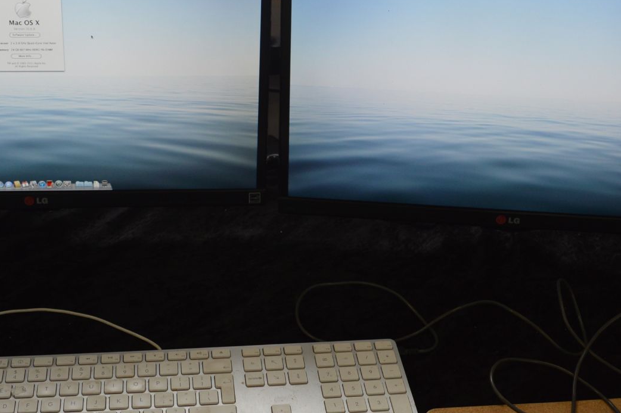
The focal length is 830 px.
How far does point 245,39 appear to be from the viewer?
0.90 metres

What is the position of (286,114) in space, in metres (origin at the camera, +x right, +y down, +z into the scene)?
(-0.03, -0.10, 0.92)

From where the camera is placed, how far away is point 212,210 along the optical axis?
118 centimetres

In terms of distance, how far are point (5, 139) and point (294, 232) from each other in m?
0.40

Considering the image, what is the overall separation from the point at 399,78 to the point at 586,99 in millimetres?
201

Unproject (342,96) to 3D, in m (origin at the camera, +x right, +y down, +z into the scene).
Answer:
(0.04, -0.12, 0.91)

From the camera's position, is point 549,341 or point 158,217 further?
point 158,217

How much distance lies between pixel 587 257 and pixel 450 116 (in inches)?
12.8

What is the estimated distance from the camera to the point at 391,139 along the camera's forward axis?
0.93 metres

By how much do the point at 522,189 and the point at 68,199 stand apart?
0.52m

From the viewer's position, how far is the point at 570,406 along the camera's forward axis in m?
0.85

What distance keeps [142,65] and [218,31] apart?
9 centimetres

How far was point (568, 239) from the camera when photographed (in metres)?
1.14

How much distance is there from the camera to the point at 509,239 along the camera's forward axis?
1128mm

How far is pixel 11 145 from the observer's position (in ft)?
3.02

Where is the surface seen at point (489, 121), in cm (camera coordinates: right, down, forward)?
(20, -9, 91)

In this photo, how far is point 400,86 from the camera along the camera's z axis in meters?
0.90

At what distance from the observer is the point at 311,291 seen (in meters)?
1.01

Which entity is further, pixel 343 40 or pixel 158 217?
pixel 158 217

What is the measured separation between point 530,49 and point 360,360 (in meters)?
0.37
